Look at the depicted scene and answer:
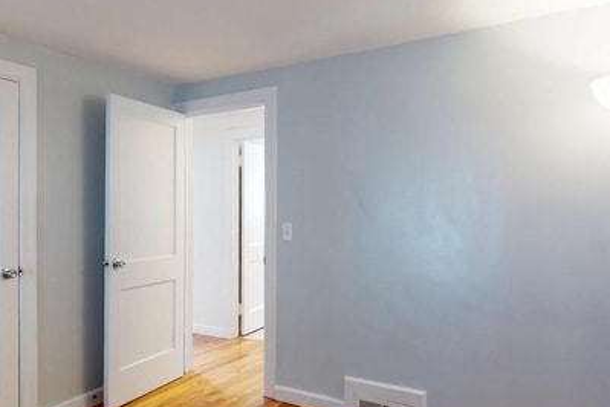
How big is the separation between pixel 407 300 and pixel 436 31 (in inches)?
59.5

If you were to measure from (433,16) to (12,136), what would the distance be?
2356 millimetres

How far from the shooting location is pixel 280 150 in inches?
126

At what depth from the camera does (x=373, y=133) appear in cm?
290

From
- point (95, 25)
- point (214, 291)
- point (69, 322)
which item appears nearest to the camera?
point (95, 25)

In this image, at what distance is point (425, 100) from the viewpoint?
2.75 metres

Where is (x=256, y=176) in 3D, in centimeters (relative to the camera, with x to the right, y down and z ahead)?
(-54, -29, 507)

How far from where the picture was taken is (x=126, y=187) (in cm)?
305

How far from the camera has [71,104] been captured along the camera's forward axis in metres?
2.87

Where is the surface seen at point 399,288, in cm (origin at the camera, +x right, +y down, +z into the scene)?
(54, 50, 278)

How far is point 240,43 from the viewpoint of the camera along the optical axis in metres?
2.72

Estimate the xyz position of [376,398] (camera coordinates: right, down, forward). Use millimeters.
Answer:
(418, 1159, 2805)

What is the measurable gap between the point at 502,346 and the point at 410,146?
46.7 inches

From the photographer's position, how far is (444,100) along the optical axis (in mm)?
2697

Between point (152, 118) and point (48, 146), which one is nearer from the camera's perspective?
point (48, 146)

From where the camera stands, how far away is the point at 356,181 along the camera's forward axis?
2.94m

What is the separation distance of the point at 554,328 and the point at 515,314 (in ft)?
0.57

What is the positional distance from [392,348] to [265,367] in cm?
93

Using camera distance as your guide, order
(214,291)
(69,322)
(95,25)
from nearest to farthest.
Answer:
(95,25) → (69,322) → (214,291)

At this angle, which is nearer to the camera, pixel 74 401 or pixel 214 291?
pixel 74 401

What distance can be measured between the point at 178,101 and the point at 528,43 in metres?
2.42

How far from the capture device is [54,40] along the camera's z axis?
8.57ft
